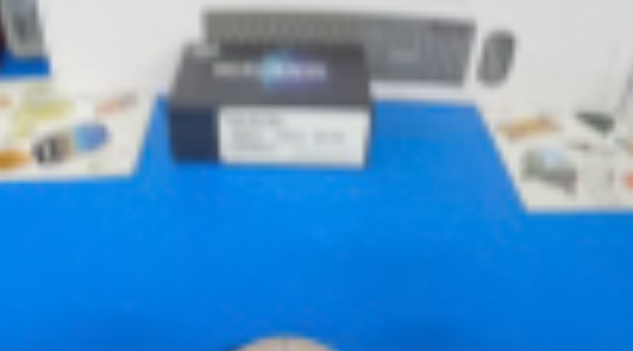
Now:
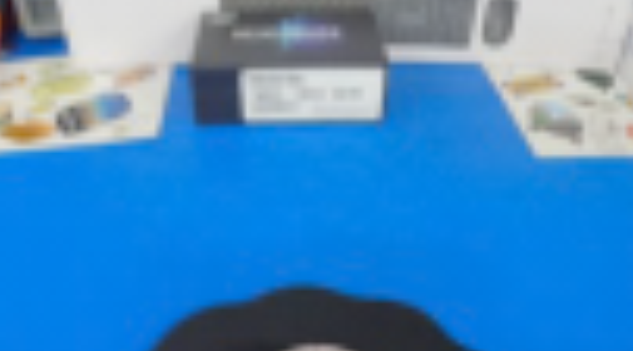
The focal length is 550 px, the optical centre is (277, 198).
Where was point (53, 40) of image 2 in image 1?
[38, 62]
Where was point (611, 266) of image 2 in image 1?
[595, 329]
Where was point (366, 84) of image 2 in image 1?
[349, 128]
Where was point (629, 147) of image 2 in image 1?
[626, 197]
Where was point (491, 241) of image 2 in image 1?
[471, 301]
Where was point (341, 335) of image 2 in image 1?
out of view
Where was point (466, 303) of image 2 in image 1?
out of view
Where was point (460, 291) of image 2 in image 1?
out of view
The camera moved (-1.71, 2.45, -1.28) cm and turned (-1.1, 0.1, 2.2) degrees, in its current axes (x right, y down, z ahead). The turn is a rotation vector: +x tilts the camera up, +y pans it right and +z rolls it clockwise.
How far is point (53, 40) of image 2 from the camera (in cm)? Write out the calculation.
Match in image 1: (38, 62)
Lens distortion: too large to triangulate
Depth ≈ 54.8 cm
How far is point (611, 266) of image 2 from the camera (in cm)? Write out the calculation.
Match in image 1: (595, 329)
Lens distortion: too large to triangulate
Depth ≈ 31.2 cm
